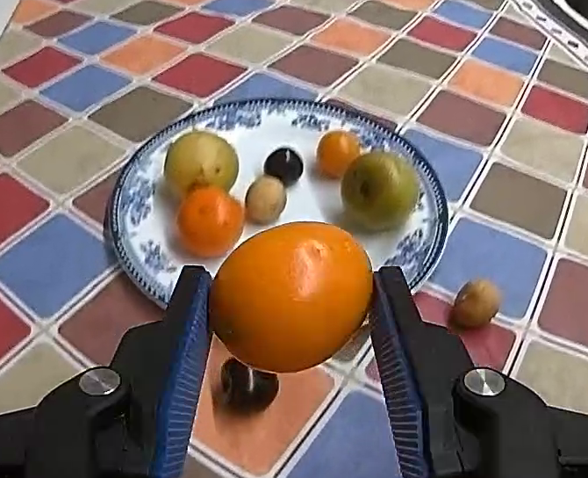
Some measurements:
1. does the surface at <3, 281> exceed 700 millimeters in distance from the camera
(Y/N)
N.
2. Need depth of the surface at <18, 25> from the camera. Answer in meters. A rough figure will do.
0.55 meters.
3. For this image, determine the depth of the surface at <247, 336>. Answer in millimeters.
105 millimeters.
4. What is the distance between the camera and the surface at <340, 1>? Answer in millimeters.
602 millimeters.
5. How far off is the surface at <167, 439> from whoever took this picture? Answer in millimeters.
76 millimeters.
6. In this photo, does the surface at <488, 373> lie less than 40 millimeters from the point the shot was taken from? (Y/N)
N.
